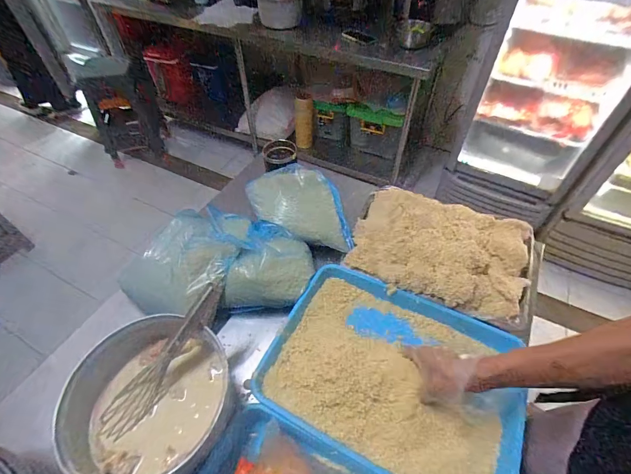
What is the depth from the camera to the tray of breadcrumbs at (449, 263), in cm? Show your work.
Edge pixels: (352, 232), (527, 280)
True size across the line of sight: about 38.7 cm
Apparent size = sqrt((527 - 352)^2 + (280 - 232)^2) = 181 px
Focal length: about 330 px
Depth = focal length * true size / apparent size = 330 * 38.7 / 181 = 70.6 cm
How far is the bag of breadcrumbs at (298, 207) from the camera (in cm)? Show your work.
Edge pixels: (245, 190), (352, 242)
True size across the line of sight: about 27.9 cm
Apparent size = sqrt((352 - 245)^2 + (242 - 190)^2) = 119 px
Depth = focal length * true size / apparent size = 330 * 27.9 / 119 = 77.4 cm
